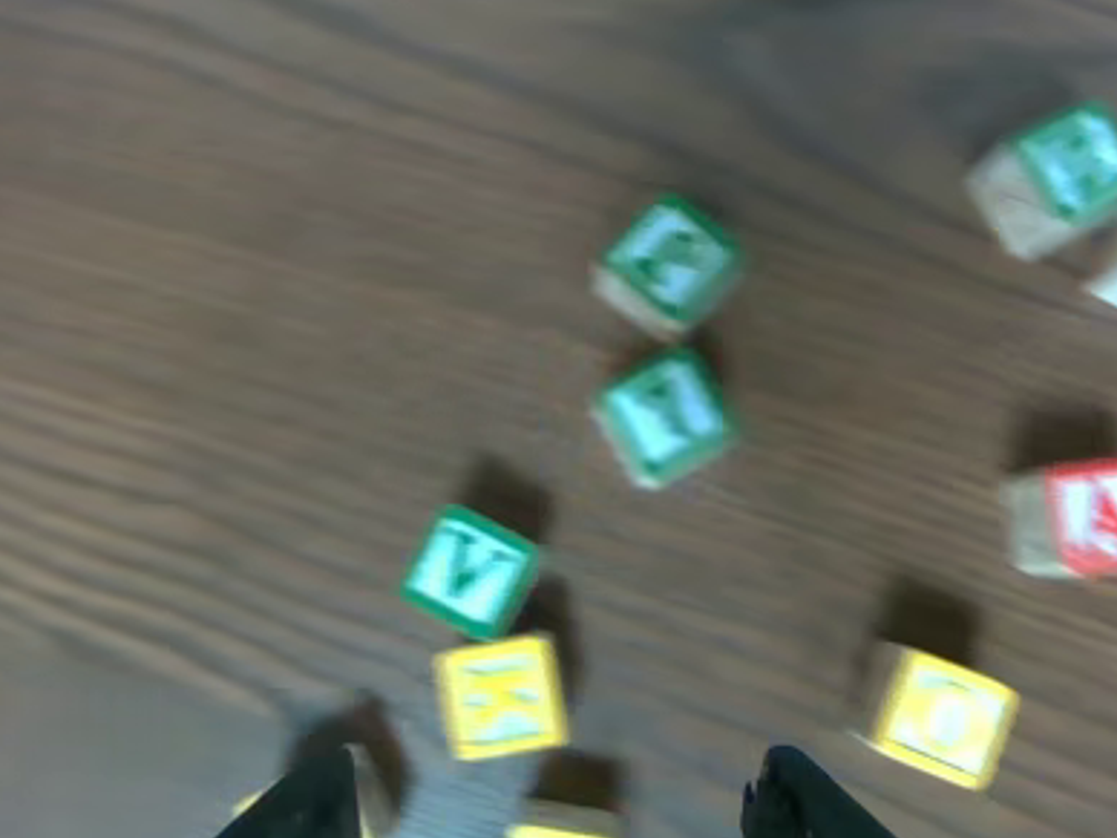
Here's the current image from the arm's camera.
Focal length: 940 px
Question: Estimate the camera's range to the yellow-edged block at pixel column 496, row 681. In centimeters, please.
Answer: approximately 26 centimeters

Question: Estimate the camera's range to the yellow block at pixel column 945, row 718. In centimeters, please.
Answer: approximately 25 centimeters

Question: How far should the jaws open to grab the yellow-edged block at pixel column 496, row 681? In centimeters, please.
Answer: approximately 3 centimeters

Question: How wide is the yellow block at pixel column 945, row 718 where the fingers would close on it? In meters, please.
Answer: approximately 0.03 meters

